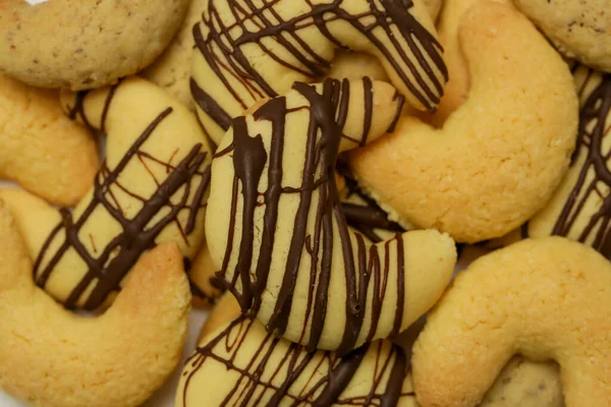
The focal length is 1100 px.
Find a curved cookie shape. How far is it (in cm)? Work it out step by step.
Position in the image: (310, 223)
Edge pixels: (269, 101), (360, 343)
Size in the image = √((360 - 269)² + (343 - 101)²) = 259 px
True size ≈ 5.5 cm
Depth = focal length × true size / size in the image = 1100 × 5.5 / 259 = 23.4 cm
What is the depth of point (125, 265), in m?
0.256
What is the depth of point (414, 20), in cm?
24.1
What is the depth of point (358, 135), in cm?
24.2
